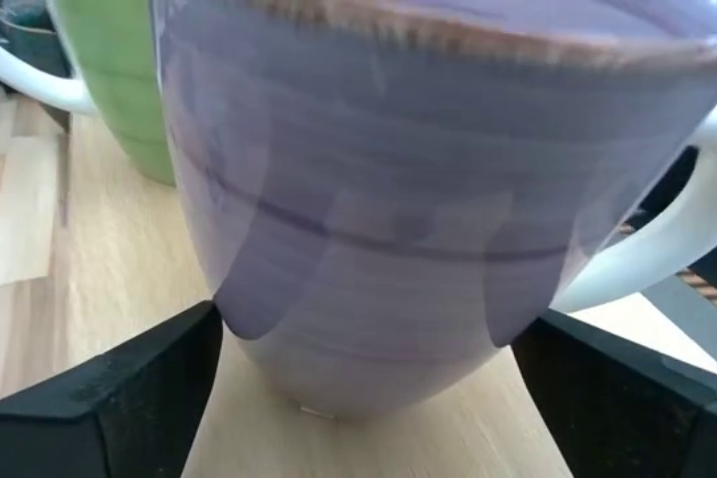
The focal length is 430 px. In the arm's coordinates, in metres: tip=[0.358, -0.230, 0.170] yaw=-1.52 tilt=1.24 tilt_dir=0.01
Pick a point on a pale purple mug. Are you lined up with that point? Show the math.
Pale purple mug: pixel (441, 199)
Spot straight below the gripper: (354, 376)
Error right in the picture ≈ -0.001 m
Error up in the picture ≈ -0.021 m (measured parallel to the ground, though from here the point appears above the landing spot)
Picture right, in the arm's axes = (cos(yaw), sin(yaw)) = (cos(-1.52), sin(-1.52)) = (0.051, -0.999)
Picture up, in the arm's axes = (-sin(yaw), cos(yaw)) = (0.999, 0.051)
Move = error right × picture right + error up × picture up = -0.001 × (0.051, -0.999) + (-0.021) × (0.999, 0.051) = (-0.021, 0.000) m
New position = tip + move = (0.358, -0.230) + (-0.021, 0.000) = (0.337, -0.230) m
Length of the move = √((-0.021)² + 0.000²) = 0.021 m
Lined up (within 0.02 m)? 0.021 ≥ 0.02, so no
